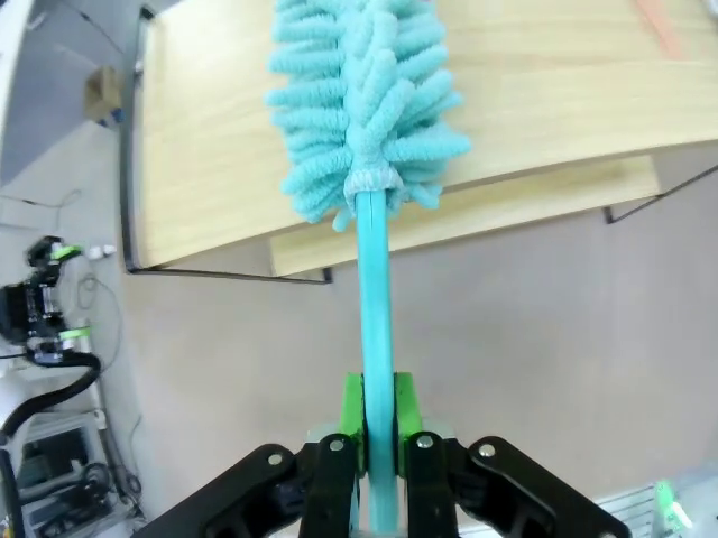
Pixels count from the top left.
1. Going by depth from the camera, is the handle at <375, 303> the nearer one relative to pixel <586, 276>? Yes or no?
Yes.
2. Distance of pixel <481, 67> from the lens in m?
Pixel <481, 67> is at a depth of 0.182 m.
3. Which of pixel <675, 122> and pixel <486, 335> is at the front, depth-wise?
From the camera's viewpoint, the closer of pixel <675, 122> and pixel <486, 335> is pixel <675, 122>.
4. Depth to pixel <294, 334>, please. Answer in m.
The camera's distance to pixel <294, 334> comes out to 0.567 m.
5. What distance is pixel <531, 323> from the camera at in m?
The scene depth at pixel <531, 323> is 0.490 m.
